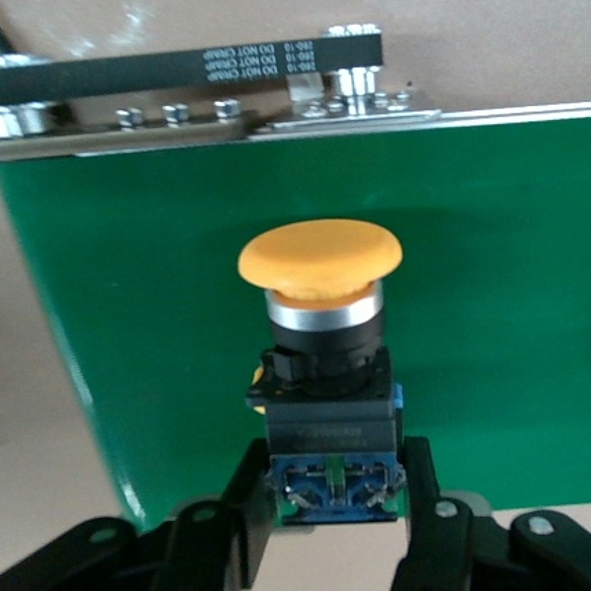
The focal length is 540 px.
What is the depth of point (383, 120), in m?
0.152
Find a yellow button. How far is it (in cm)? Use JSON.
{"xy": [321, 262], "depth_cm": 12.0}
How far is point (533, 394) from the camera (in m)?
0.184
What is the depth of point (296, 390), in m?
0.129
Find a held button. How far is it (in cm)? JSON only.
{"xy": [325, 329], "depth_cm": 12.0}
